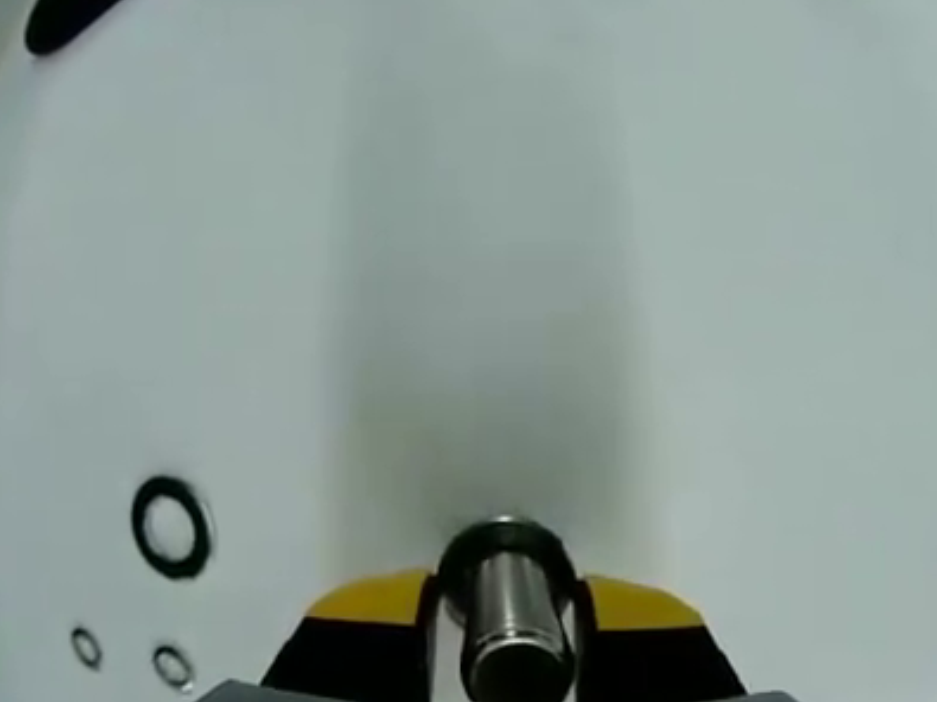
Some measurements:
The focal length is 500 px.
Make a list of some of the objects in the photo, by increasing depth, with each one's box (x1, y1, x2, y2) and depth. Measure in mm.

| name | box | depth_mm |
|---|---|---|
| black rubber ring | [436, 517, 579, 617] | 126 |
| small metal ring | [152, 645, 195, 693] | 130 |
| black rubber ring | [130, 474, 213, 581] | 138 |

